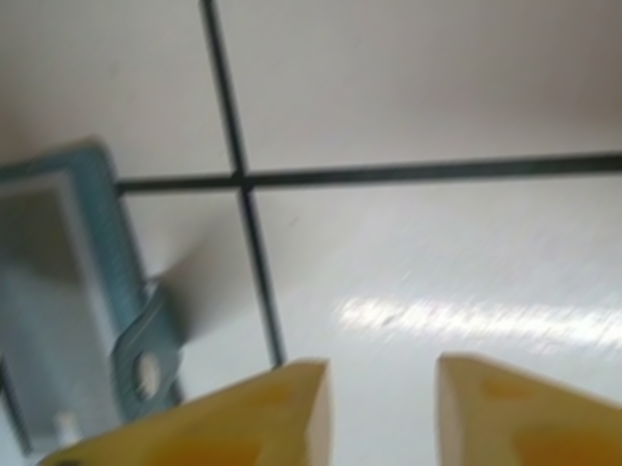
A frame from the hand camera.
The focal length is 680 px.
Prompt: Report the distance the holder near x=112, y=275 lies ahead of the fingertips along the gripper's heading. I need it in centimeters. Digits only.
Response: 8.3

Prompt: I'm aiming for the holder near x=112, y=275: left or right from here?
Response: left

